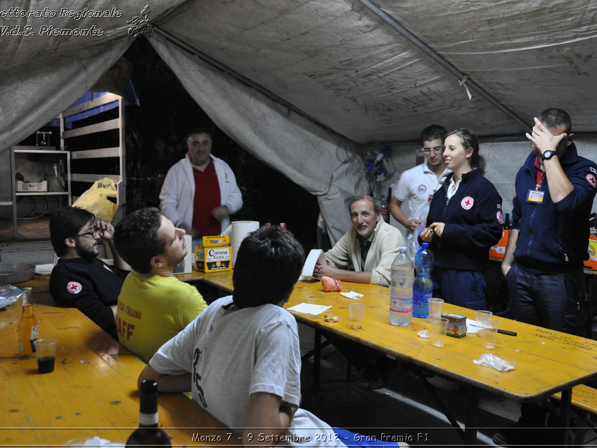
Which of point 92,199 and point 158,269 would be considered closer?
point 158,269

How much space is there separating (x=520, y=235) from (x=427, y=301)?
2.86ft

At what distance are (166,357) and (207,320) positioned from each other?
0.21m

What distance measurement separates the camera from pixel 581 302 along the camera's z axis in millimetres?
2756

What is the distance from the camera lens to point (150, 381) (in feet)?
3.26

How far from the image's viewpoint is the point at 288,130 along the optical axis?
4911 mm

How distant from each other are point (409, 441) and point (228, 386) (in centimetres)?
195

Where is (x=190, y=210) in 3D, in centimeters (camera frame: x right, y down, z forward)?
(-98, -12, 440)

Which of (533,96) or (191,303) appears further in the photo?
(533,96)

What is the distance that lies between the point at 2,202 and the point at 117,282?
14.9 ft

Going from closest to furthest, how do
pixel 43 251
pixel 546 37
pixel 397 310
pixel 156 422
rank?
1. pixel 156 422
2. pixel 397 310
3. pixel 546 37
4. pixel 43 251

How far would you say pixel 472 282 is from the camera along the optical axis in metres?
3.08

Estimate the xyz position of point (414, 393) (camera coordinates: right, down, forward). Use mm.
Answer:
(846, 1234, 3498)

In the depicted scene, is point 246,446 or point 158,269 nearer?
point 246,446

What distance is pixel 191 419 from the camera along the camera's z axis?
4.86ft

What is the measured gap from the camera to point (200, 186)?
4.42 m

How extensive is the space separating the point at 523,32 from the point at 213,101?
259 centimetres

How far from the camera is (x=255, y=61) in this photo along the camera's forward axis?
4.12m

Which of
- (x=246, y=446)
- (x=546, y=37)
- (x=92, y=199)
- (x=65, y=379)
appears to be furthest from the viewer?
(x=92, y=199)

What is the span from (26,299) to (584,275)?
2.95 meters

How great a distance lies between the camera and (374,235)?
3527 mm

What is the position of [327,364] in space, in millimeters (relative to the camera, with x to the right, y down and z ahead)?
(248, 1197, 4096)

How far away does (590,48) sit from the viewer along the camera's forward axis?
2831 millimetres
